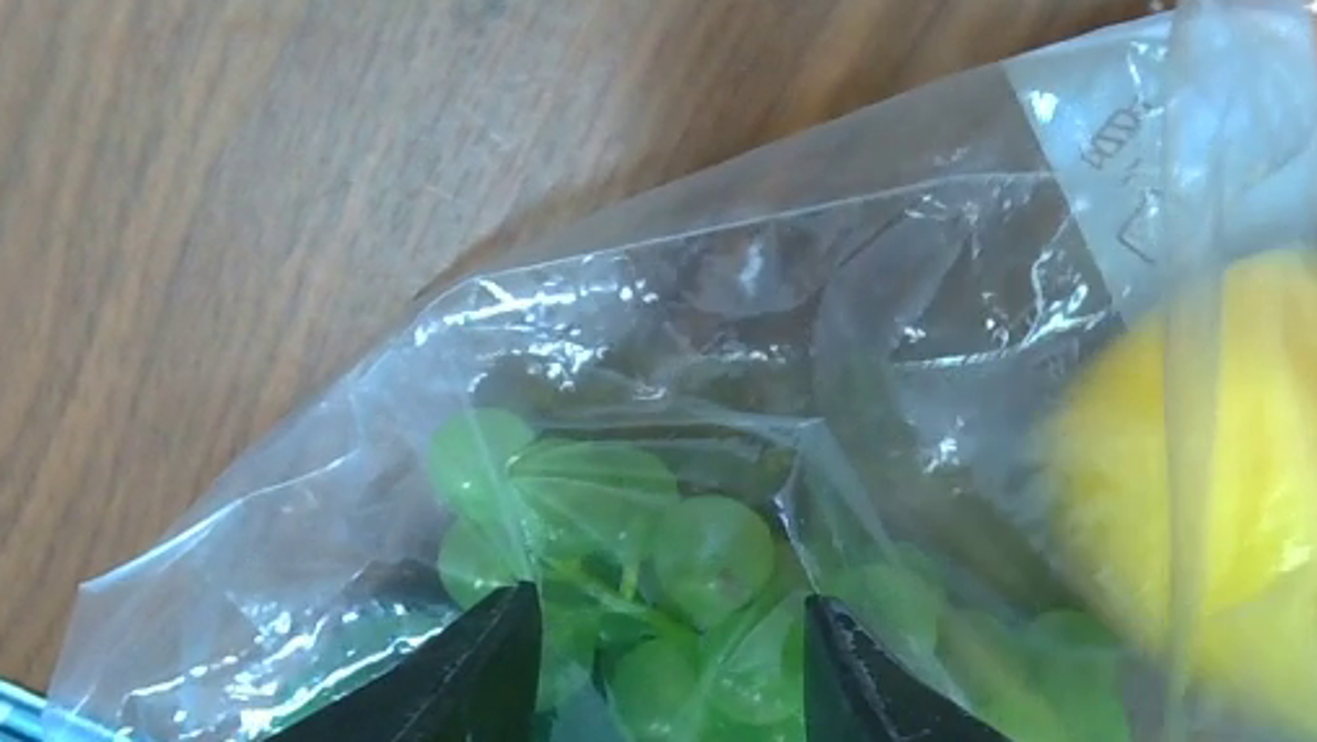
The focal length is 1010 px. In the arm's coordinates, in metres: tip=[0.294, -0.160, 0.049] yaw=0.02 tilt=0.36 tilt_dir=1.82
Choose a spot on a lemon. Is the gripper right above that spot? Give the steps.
Lemon: at (1297, 590)
Spot straight below the gripper: (679, 557)
Gap right in the image ≈ 0.089 m
Gap up in the image ≈ 0.007 m (as if seen from straight overhead; perspective puts the point's pixel below the landing spot)
Image right, in the arm's axes = (cos(yaw), sin(yaw)) = (cos(0.02), sin(0.02)) = (1.000, 0.020)
Image up, in the arm's axes = (-sin(yaw), cos(yaw)) = (-0.020, 1.000)
Move = gap right × image right + gap up × image up = 0.089 × (1.000, 0.020) + 0.007 × (-0.020, 1.000) = (0.089, 0.009) m
New position = tip + move = (0.294, -0.160) + (0.089, 0.009) = (0.383, -0.151) m
Distance to move = √(0.089² + 0.009²) = 0.089 m
Lined up (within 0.02 m)? 0.089 ≥ 0.02, so no
